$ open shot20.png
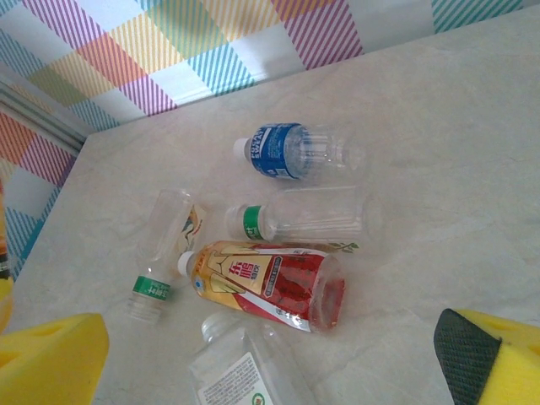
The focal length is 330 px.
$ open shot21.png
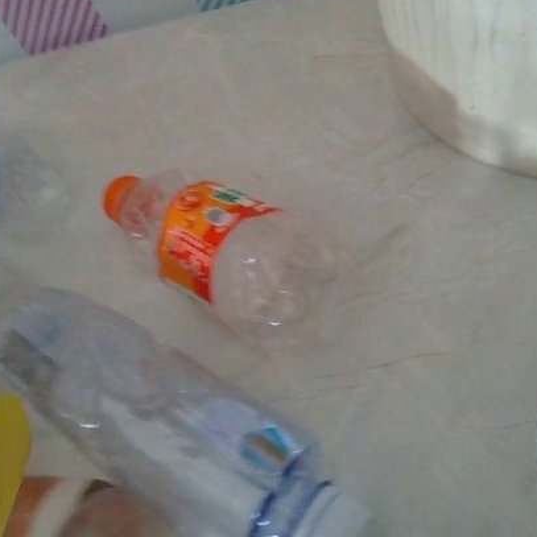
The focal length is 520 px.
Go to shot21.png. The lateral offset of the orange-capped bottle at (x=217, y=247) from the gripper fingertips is 27 millimetres left.
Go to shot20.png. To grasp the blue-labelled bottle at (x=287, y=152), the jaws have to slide right.
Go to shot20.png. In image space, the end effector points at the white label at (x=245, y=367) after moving down.
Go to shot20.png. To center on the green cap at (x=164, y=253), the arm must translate left.
